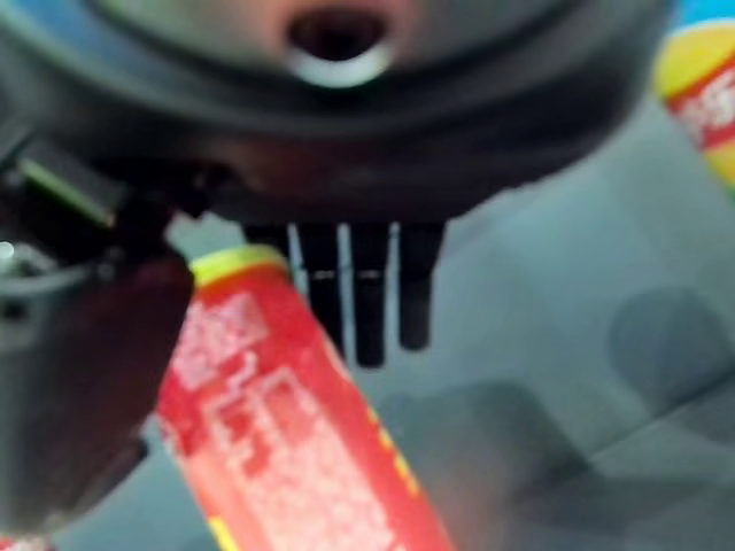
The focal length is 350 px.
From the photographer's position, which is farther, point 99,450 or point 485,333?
point 485,333

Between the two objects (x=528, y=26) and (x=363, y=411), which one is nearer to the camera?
(x=528, y=26)

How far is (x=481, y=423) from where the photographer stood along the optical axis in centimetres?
26.6

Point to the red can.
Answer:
(287,412)

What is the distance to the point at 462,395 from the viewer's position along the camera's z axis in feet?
0.884

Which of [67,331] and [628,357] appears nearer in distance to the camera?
[67,331]

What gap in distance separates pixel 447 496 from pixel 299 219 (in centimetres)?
27.3

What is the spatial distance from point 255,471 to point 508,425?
223 millimetres

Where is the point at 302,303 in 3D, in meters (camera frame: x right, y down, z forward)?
(-0.021, 0.005, 0.111)

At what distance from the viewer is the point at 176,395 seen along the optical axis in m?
0.101

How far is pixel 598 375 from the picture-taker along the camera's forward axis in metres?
0.252

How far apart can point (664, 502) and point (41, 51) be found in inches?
10.94

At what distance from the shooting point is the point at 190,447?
9.9cm

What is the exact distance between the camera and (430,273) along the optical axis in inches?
4.73

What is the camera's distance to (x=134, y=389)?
0.085 meters

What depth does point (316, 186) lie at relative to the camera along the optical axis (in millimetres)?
67

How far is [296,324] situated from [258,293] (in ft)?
0.049

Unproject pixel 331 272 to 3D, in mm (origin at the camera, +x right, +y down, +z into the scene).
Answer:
(-12, -5, 116)
